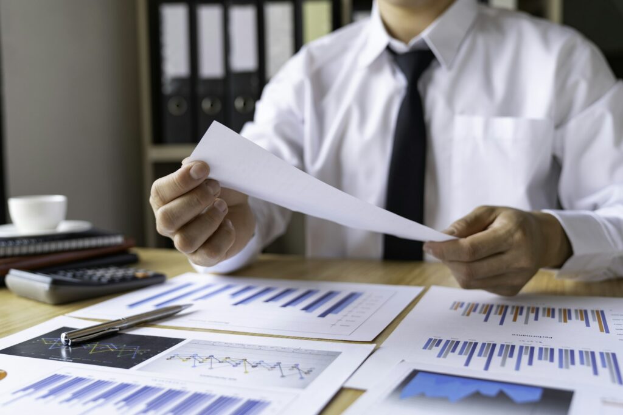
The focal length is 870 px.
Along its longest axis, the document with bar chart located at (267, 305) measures 287 millimetres.
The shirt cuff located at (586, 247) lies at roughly 822 millimetres from the camera.
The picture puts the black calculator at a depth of 788 millimetres.
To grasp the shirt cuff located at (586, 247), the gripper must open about 72 millimetres.
